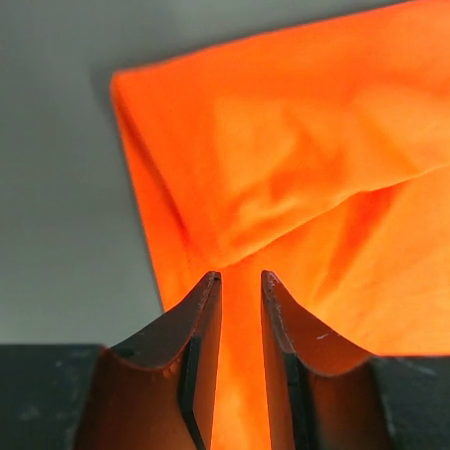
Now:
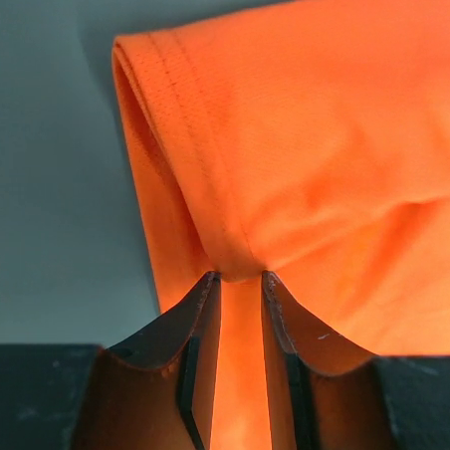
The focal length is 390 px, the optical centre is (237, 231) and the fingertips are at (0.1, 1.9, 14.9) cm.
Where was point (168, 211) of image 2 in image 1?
[162, 208]
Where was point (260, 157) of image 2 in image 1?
[228, 158]
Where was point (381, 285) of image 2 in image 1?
[353, 269]
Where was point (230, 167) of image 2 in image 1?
[205, 166]
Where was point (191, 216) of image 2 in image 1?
[179, 211]
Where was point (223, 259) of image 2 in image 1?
[208, 247]
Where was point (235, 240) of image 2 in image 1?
[216, 229]
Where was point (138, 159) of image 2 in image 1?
[135, 163]
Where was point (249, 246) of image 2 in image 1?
[228, 234]
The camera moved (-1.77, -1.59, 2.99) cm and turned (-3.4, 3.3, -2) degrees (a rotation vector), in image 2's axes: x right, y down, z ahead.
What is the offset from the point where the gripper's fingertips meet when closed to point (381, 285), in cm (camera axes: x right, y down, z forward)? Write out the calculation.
In image 1: (353, 269)
Lens distortion: small
Without the rotation = (353, 269) rotated by (3.4, -3.3, 2) degrees = (328, 249)
Shift in x = 328 - 381 = -53 px
Pixels from centre = 328 - 237 = 91 px
Depth = (focal length · move right - pixels from centre · move ahead) / shift = (390 · (-1.77) - 91 · 2.99) / (-53) = (-690.3 - 272.09) / (-53) = -962.39 / (-53) = 18.2 cm
Right of the camera = (x - centre x) · depth / focal length = (381 - 237) · 18.2 / 390 = 6.7 cm
Down from the camera = (y - centre y) · depth / focal length = (285 - 231) · 18.2 / 390 = 2.5 cm
Offset = (right, down, depth) - fingertips = (6.7, 2.5, 18.2) - (0.1, 1.9, 14.9) = (6.6, 0.6, 3.3) cm
Between the fingers? no
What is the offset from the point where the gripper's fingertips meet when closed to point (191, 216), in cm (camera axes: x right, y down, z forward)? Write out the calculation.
In image 1: (179, 211)
Lens distortion: small
Without the rotation = (179, 211) rotated by (3.4, -3.3, 2) degrees = (157, 185)
Shift in x = 157 - 191 = -34 px
Pixels from centre = 157 - 237 = -80 px
Depth = (focal length · move right - pixels from centre · move ahead) / shift = (390 · (-1.77) - (-80) · 2.99) / (-34) = (-690.3 - (-239.2)) / (-34) = -451.1 / (-34) = 13.3 cm
Right of the camera = (x - centre x) · depth / focal length = (191 - 237) · 13.3 / 390 = -1.6 cm
Down from the camera = (y - centre y) · depth / focal length = (216 - 231) · 13.3 / 390 = -0.5 cm
Offset = (right, down, depth) - fingertips = (-1.6, -0.5, 13.3) - (0.1, 1.9, 14.9) = (-1.7, -2.4, -1.6) cm
Between the fingers? no
